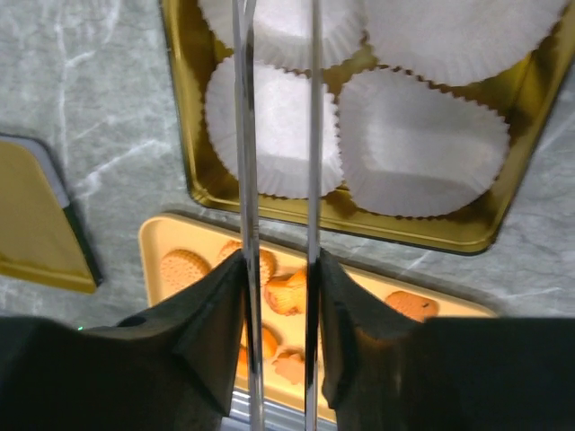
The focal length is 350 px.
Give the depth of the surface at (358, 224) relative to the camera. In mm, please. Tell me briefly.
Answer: The range from the camera to the surface at (358, 224) is 200 millimeters.
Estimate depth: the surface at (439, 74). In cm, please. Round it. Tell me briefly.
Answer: The surface at (439, 74) sits 17 centimeters from the camera.
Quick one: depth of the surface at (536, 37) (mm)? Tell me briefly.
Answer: From where the picture was taken, the surface at (536, 37) is about 148 millimeters away.
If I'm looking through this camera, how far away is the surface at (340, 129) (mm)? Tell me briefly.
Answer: Along the camera's viewing axis, the surface at (340, 129) is 192 millimeters out.
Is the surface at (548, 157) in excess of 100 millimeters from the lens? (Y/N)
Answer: Y
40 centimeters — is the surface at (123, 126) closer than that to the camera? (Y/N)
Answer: Y
